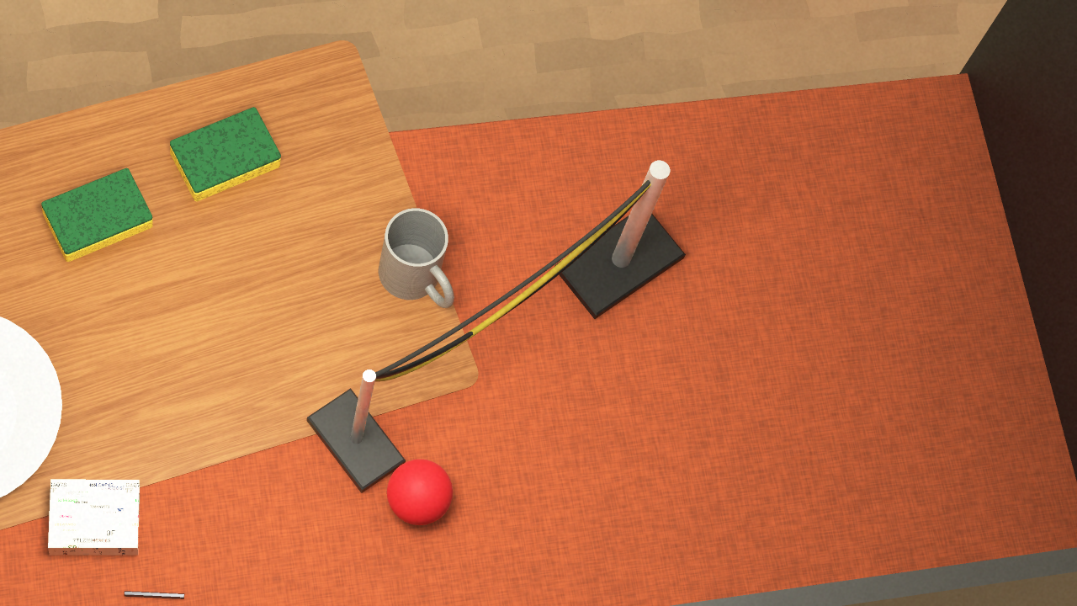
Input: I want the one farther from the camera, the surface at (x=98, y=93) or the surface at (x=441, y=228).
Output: The surface at (x=98, y=93) sits farther back.
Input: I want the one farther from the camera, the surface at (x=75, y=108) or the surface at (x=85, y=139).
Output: The surface at (x=75, y=108) sits farther back.
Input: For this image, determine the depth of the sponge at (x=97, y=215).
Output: That's 247 centimetres.
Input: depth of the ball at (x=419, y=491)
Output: I'd say 236 centimetres.
